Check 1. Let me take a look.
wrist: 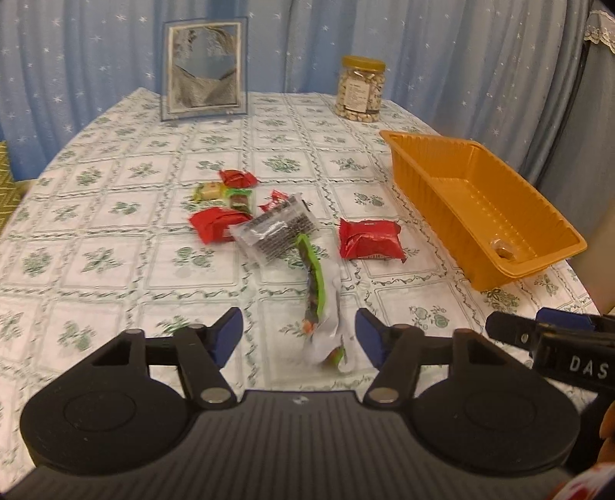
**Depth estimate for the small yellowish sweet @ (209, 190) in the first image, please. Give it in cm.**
31.9 cm.

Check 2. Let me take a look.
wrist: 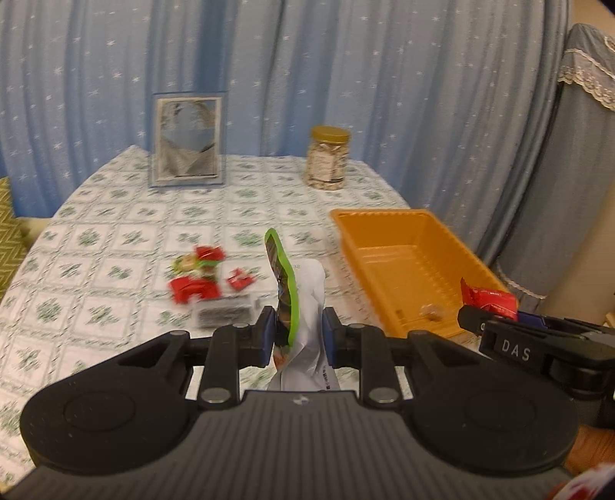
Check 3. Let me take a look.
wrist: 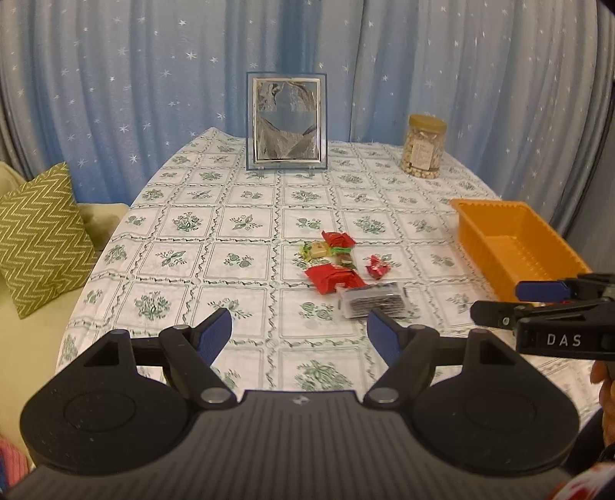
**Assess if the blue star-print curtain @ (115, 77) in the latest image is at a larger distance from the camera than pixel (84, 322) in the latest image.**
Yes.

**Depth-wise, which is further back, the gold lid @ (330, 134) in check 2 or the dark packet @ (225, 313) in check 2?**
The gold lid.

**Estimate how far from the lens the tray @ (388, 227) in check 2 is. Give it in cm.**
49.7 cm.

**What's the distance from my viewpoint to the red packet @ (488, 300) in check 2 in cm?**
18.4 cm.

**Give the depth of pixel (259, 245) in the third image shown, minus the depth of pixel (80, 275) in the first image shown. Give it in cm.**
19.4 cm.

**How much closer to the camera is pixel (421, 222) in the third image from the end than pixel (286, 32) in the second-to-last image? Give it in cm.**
33.1 cm.

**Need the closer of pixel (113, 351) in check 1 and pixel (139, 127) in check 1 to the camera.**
Pixel (113, 351) in check 1.

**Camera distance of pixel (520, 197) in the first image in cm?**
32.8 cm.

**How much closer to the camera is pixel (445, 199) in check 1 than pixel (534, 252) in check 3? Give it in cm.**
15.5 cm.

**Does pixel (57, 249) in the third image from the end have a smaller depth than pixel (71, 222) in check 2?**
Yes.

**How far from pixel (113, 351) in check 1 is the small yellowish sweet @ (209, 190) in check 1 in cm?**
26.6 cm.

